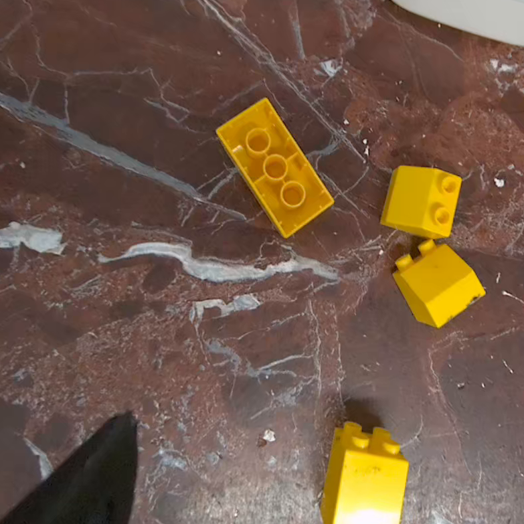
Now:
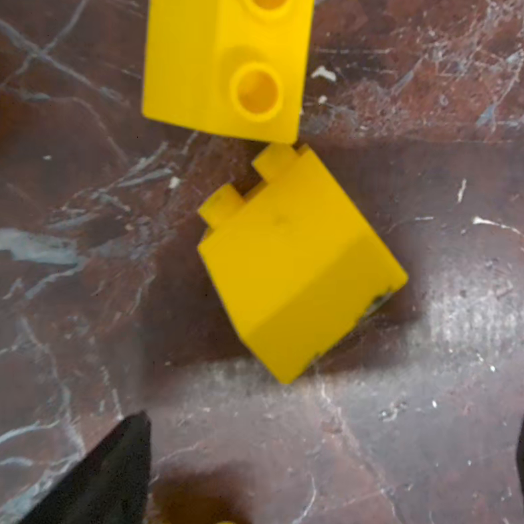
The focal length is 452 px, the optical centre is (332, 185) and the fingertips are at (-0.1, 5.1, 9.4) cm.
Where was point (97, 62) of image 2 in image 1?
[361, 200]
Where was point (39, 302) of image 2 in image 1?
[317, 294]
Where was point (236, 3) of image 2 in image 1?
[437, 189]
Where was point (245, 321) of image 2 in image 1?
[425, 299]
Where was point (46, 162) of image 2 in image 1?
[334, 235]
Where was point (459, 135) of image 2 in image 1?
[497, 253]
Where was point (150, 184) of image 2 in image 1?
[371, 251]
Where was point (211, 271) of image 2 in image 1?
[406, 282]
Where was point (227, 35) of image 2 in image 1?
[432, 198]
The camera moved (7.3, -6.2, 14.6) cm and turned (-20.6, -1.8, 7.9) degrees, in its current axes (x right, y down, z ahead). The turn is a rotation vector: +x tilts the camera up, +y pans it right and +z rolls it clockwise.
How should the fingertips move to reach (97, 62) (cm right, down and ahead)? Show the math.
Same point in image 1: (361, 200)
Lens distortion: small
Without the rotation = (361, 200) rotated by (20.6, 1.8, -7.9) degrees = (368, 27)
Parallax in x = 368 − 97 = 271 px
Pixels from centre = 368 − 332 = 36 px
Depth = (focal length × move right − pixels from centre × move ahead) / parallax = (452 × 7.3 − 36 × 14.6) / 271 = (3299.6 − 525.6) / 271 = 2774 / 271 = 10.2 cm
Right of the camera ≈ -5.3 cm
Down from the camera ≈ -2.6 cm
Offset = (right, down, depth) − fingertips = (-5.3, -2.6, 10.2) − (-0.1, 5.1, 9.4) = (-5.2, -7.7, 0.8) cm
Would closing now pinch that exact spot? no
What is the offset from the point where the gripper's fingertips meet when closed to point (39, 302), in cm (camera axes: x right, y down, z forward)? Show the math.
Same point in image 1: (317, 294)
Lens distortion: small
Without the rotation = (317, 294) rotated by (20.6, 1.8, -7.9) degrees = (335, 130)
Parallax in x = 335 − 39 = 296 px
Pixels from centre = 335 − 332 = 3 px
Depth = (focal length × move right − pixels from centre × move ahead) / parallax = (452 × 7.3 − 3 × 14.6) / 296 = (3299.6 − 43.8) / 296 = 3255.8 / 296 = 11.0 cm
Right of the camera ≈ -7.2 cm
Down from the camera ≈ 2.7 cm
Offset = (right, down, depth) − fingertips = (-7.2, 2.7, 11.0) − (-0.1, 5.1, 9.4) = (-7.1, -2.4, 1.6) cm
Would closing now pinch that exact spot? no
